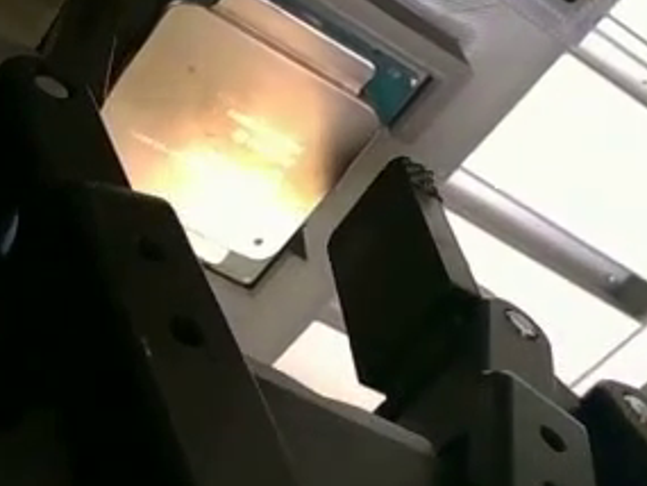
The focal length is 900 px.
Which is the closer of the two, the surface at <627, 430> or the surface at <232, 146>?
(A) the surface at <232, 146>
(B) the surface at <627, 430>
B
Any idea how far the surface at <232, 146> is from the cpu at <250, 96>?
0.010 meters.
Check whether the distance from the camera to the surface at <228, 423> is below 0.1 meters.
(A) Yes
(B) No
A
